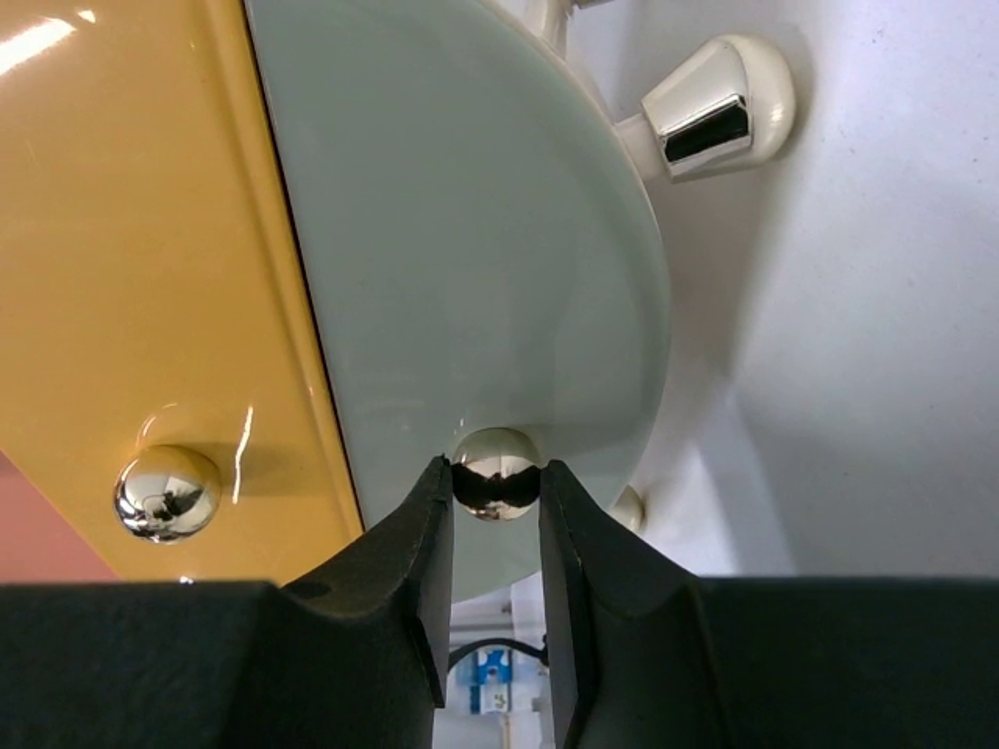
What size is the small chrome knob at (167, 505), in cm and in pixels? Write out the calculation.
True size ≈ 2.2 cm
Edge pixels: (167, 447), (167, 542)
Size in the image = 542 - 447 = 95 px
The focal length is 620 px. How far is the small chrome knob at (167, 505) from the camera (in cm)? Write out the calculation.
Depth = focal length × true size / size in the image = 620 × 2.2 / 95 = 14.4 cm
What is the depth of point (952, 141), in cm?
8.5
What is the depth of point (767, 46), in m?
0.119
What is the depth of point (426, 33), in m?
0.094
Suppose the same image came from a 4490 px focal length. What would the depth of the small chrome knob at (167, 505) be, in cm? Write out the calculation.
Depth = focal length × true size / size in the image = 4490 × 2.2 / 95 = 104.0 cm
